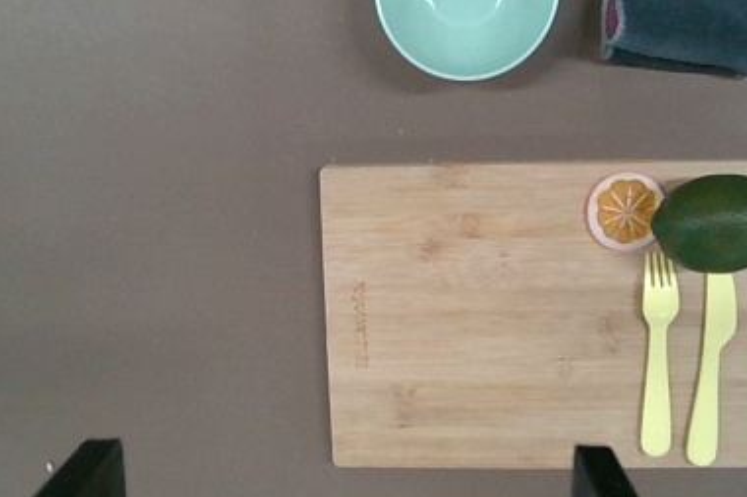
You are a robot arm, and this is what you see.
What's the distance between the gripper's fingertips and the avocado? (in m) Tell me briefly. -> approx 0.392 m
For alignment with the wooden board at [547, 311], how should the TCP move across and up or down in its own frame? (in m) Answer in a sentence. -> Go 0.120 m right and 0.080 m down.
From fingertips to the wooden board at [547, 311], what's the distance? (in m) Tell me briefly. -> Estimated at 0.421 m.
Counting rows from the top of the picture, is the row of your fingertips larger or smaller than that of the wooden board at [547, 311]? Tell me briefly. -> The row number is larger for the fingertips.
